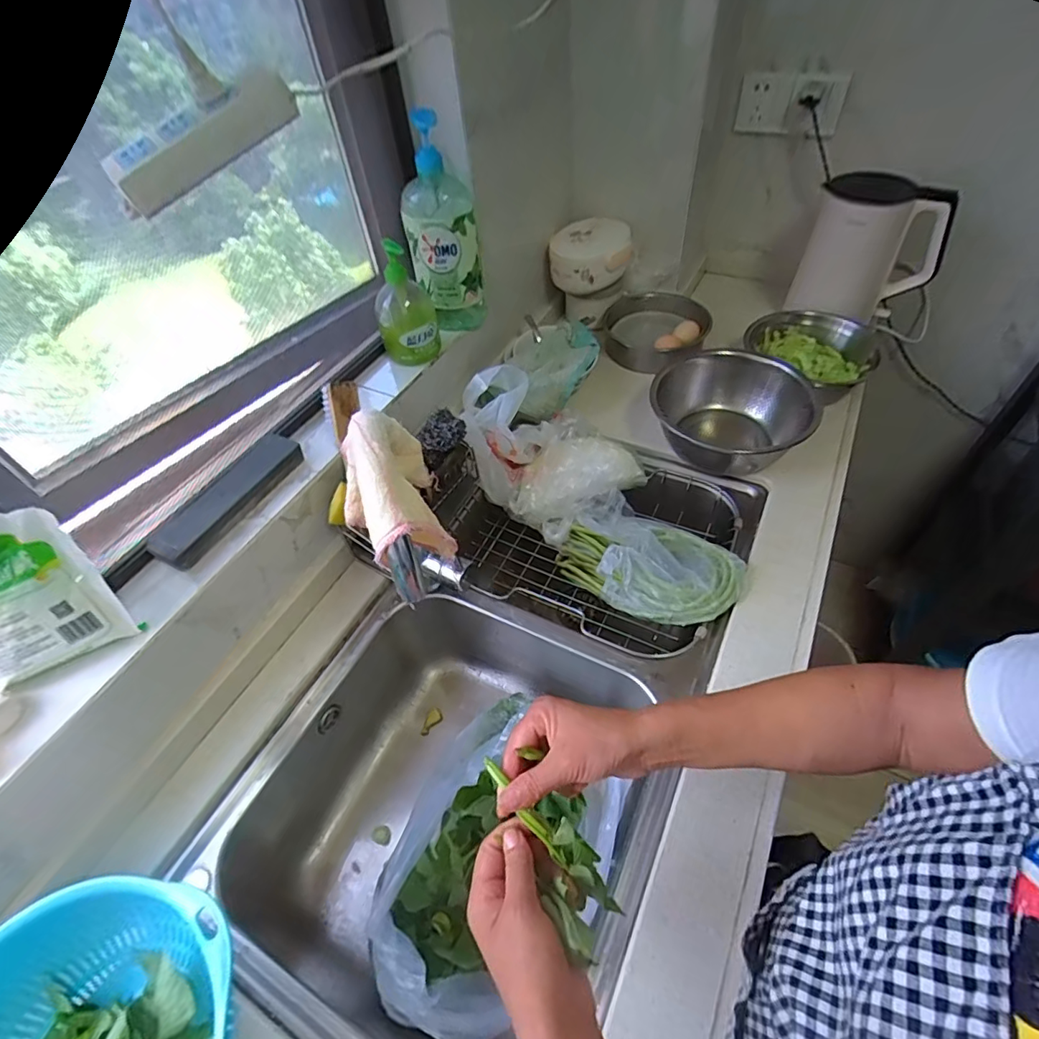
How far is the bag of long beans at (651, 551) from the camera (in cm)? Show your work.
Edge pixels: (568, 527), (729, 611)
Physical span ~ 25.8 cm
Apparent span = sqrt((729 - 568)**2 + (611 - 527)**2) = 182 px
Focal length ~ 520 px
Depth = focal length * physical span / apparent span = 520 * 25.8 / 182 = 73.7 cm
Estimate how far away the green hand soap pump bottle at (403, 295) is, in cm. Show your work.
Edge pixels: (386, 237), (419, 365)
Physical span ~ 19.4 cm
Apparent span = sqrt((419 - 386)**2 + (365 - 237)**2) = 132 px
Depth = focal length * physical span / apparent span = 520 * 19.4 / 132 = 76.4 cm
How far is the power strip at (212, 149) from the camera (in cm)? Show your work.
Edge pixels: (118, 191), (287, 84)
Physical span ~ 17.9 cm
Apparent span = sqrt((287 - 118)**2 + (191 - 84)**2) = 200 px
Depth = focal length * physical span / apparent span = 520 * 17.9 / 200 = 46.5 cm
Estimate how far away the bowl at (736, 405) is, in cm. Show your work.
Edge pixels: (650, 406), (823, 406)
Physical span ~ 27.6 cm
Apparent span = 823 - 650 = 173 px
Depth = focal length * physical span / apparent span = 520 * 27.6 / 173 = 83.0 cm
